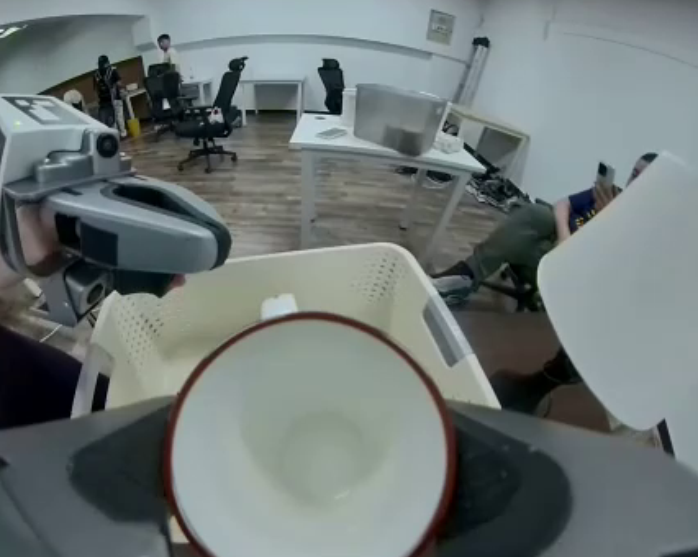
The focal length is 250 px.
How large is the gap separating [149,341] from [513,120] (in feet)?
13.87

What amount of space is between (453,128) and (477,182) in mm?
875

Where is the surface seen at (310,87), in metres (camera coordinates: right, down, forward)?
(-0.566, -3.353, 3.638)

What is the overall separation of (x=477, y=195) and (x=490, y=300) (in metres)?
1.52

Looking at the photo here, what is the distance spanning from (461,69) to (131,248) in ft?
18.15

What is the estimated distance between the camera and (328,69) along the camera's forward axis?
9.718 feet

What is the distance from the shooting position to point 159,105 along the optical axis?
7.892ft

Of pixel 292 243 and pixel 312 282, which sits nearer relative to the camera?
pixel 312 282

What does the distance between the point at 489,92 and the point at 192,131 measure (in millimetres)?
4274

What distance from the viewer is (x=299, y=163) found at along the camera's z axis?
8.290 feet

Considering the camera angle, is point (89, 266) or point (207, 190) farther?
point (207, 190)

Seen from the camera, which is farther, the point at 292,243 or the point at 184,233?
the point at 292,243

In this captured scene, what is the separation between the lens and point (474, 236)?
2.05m

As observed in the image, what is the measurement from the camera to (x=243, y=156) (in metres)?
2.52

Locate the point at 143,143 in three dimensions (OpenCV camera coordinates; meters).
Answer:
(-3.088, -2.134, 2.699)

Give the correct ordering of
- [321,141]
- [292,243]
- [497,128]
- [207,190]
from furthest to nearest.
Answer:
[497,128] → [207,190] → [292,243] → [321,141]

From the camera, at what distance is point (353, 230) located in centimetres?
183.0

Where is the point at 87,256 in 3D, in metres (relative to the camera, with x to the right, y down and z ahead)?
(-0.137, -0.012, 0.087)

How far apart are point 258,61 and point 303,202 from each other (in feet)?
13.30

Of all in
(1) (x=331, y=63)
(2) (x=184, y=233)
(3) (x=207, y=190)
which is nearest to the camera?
(2) (x=184, y=233)

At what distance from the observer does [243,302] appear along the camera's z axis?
293 millimetres

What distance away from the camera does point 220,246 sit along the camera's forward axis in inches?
4.67

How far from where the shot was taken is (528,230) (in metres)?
0.97
